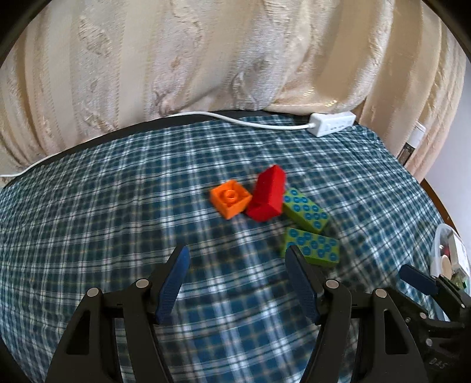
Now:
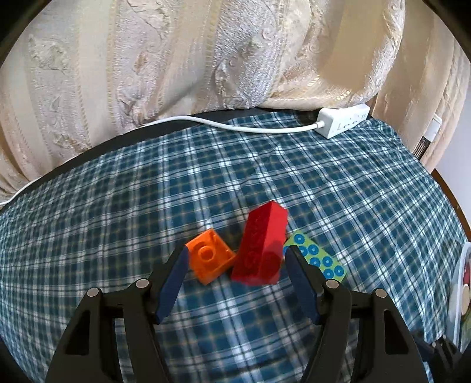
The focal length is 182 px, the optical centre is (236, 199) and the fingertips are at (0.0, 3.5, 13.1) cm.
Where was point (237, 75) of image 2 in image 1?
[250, 83]
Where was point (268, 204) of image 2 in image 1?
[273, 167]
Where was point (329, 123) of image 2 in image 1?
[319, 125]
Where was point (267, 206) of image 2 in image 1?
[272, 168]
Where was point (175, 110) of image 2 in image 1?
[196, 106]
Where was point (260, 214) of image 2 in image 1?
[267, 172]
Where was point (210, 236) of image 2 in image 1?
[232, 184]
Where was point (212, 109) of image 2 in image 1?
[227, 108]
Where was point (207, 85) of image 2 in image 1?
[226, 89]
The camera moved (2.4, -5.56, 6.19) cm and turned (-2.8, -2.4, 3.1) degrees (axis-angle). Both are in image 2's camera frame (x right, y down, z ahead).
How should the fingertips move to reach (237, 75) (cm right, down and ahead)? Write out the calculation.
Match in image 1: (250, 83)
Lens distortion: too large to triangulate
Depth ≈ 20.8 cm
Right of the camera ≈ 0.2 cm
Down from the camera ≈ -17.2 cm
Offset = (right, down, depth) − fingertips = (0.2, -17.2, 20.8) − (0.0, 3.5, 13.1) = (0.2, -20.7, 7.7) cm
Between the fingers? no
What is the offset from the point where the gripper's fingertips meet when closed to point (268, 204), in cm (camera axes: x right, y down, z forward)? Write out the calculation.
Match in image 1: (273, 167)
Lens distortion: small
With the camera's turn undone = (273, 167) rotated by (2.8, 2.4, -3.1) degrees = (279, 155)
Parallax in y = 155 − 204 = -49 px
Pixels from centre = 155 − 199 = -44 px
Depth = (focal length × move down − pixels from centre × move ahead) ÷ parallax = (182 × (-5.56) − (-44) × 6.19) ÷ (-49) = (-1011.92 − (-272.36)) ÷ (-49) = -739.56 ÷ (-49) = 15.1 cm
Right of the camera = (x − centre x) × depth ÷ focal length = (268 − 236) × 15.1 ÷ 182 = 2.7 cm
Down from the camera = (y − centre y) × depth ÷ focal length = (204 − 199) × 15.1 ÷ 182 = 0.4 cm
Offset = (right, down, depth) − fingertips = (2.7, 0.4, 15.1) − (0.0, 3.5, 13.1) = (2.7, -3.1, 2.0) cm
Between the fingers? no
